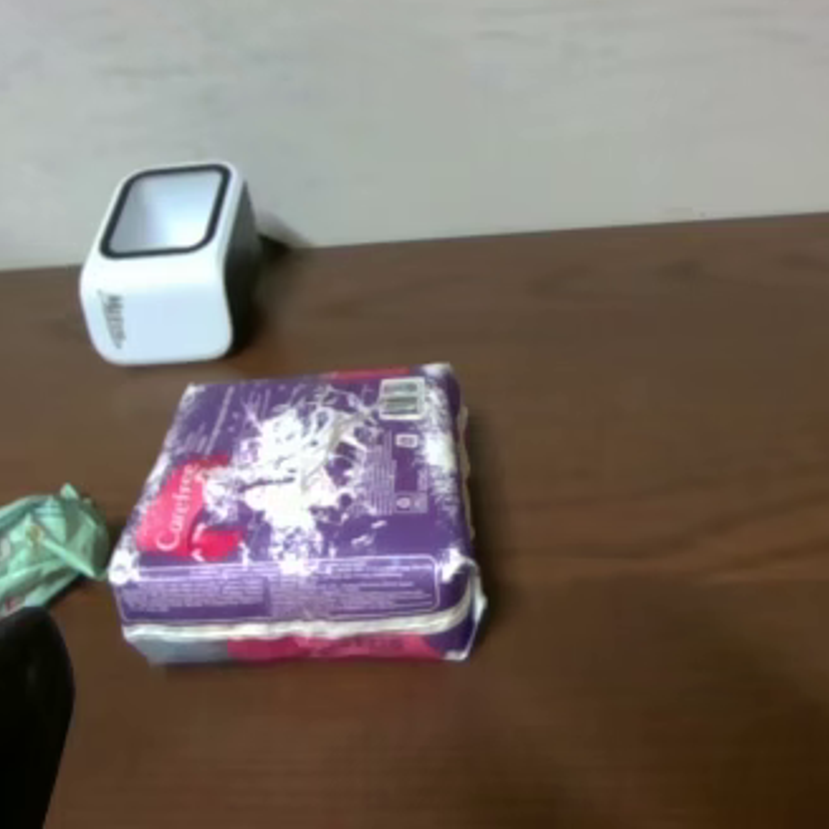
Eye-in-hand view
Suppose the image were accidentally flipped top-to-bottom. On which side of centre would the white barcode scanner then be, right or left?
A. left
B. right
A
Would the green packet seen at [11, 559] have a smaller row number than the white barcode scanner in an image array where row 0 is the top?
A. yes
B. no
B
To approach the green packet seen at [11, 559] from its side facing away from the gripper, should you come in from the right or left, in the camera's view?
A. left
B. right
A
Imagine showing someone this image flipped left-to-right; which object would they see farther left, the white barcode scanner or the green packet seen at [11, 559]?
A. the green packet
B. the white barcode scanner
B
